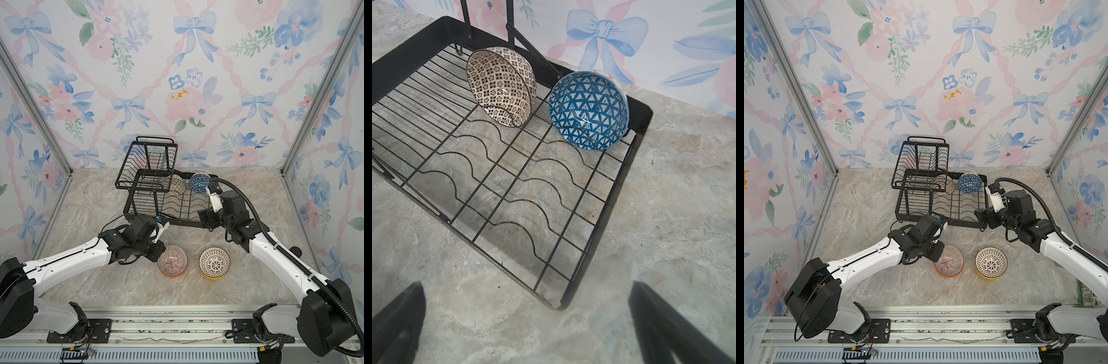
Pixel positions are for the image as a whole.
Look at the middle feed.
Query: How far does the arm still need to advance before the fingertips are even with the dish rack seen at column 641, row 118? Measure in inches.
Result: 10.2
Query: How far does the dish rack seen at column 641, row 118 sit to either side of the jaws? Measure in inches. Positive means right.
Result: 6.9
